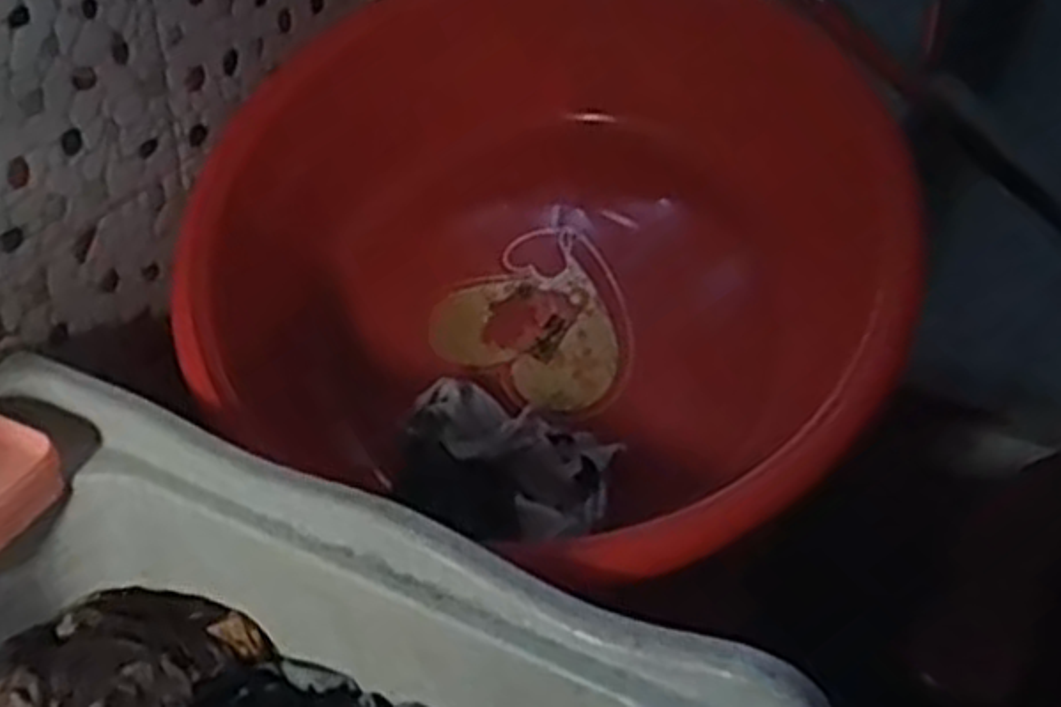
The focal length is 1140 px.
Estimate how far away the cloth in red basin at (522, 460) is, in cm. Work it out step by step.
Edges: (404, 428), (605, 515)
Physical span ≈ 16.3 cm
Span in the image = √((605 - 404)² + (515 - 428)²) = 219 px
Distance from the camera = focal length × physical span / span in the image = 1140 × 16.3 / 219 = 84.8 cm
